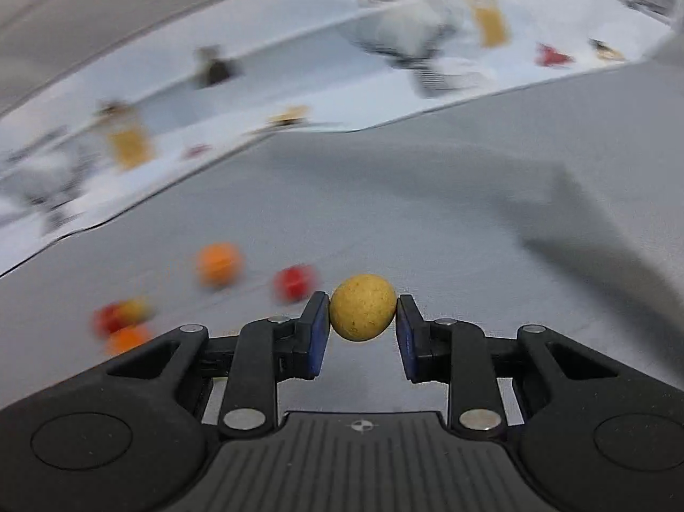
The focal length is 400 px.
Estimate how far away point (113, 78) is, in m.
0.474
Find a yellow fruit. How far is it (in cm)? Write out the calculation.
Pixel: (362, 308)
Opposite edges: (362, 274), (362, 341)
Apparent size = 341 - 274 = 67 px
Physical size ~ 2.4 cm
Depth = focal length * physical size / apparent size = 400 * 2.4 / 67 = 14.3 cm
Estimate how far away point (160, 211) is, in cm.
44.6
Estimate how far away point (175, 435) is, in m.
0.049
